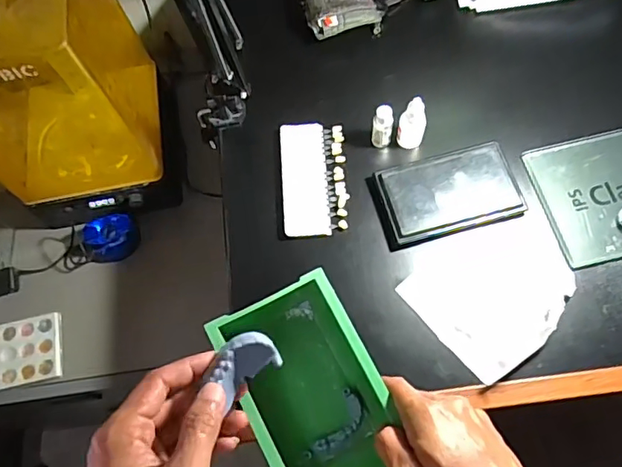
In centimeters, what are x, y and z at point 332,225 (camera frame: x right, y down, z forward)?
(2.6, -0.9, 61.3)

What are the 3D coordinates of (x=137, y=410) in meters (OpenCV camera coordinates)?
(-0.102, 0.104, 0.308)

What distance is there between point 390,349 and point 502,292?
0.465 ft

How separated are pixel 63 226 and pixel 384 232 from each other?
513 millimetres

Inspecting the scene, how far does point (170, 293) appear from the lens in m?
0.84

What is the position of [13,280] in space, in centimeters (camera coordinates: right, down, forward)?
(-46.0, 7.3, 81.0)

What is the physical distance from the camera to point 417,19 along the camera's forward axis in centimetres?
71.6

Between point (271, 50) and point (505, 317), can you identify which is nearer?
point (505, 317)

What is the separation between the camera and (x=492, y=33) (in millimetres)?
726

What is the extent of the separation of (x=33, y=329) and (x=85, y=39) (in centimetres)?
44.8

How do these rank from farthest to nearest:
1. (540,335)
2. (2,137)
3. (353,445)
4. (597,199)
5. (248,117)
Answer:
(2,137) > (248,117) > (597,199) > (540,335) > (353,445)

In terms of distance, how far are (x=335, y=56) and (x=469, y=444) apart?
0.52 metres

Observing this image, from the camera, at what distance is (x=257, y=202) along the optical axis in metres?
0.64

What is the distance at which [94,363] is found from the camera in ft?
2.54

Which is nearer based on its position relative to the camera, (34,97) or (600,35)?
(600,35)

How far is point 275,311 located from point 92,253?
0.45m

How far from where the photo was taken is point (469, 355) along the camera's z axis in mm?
544

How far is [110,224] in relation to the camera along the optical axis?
80.8 cm

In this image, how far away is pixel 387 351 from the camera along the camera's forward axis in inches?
22.28

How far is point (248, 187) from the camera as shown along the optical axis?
0.65m

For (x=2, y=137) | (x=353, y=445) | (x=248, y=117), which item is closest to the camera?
(x=353, y=445)

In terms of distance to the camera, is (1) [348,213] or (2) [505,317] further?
(1) [348,213]

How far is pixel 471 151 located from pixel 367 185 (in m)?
0.13
